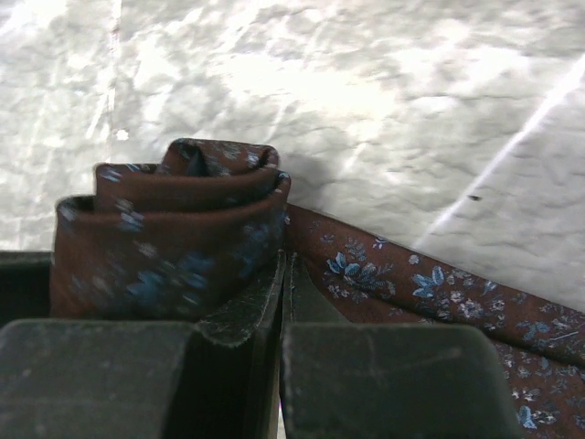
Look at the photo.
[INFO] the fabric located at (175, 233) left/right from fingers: 0.03 meters to the left
